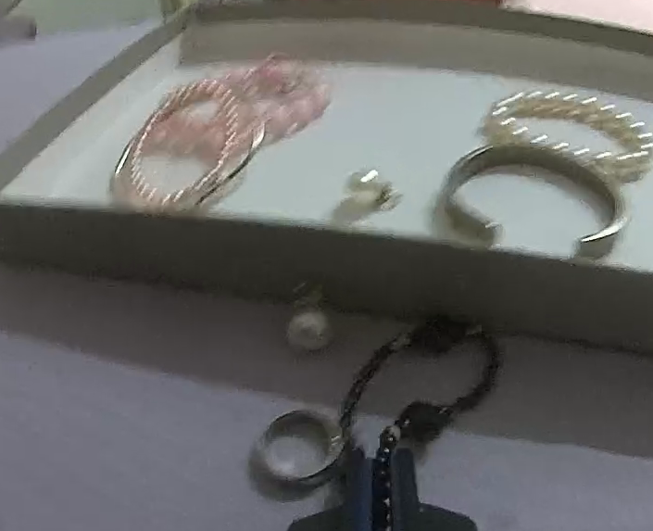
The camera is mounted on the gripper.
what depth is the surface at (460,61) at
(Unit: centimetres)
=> 30.1 cm
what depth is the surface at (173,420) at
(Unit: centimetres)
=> 15.4 cm
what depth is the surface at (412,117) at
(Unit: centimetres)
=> 26.3 cm
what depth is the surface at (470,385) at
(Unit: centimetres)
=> 15.3 cm
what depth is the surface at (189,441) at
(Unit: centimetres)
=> 14.9 cm
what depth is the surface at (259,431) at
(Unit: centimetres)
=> 14.9 cm
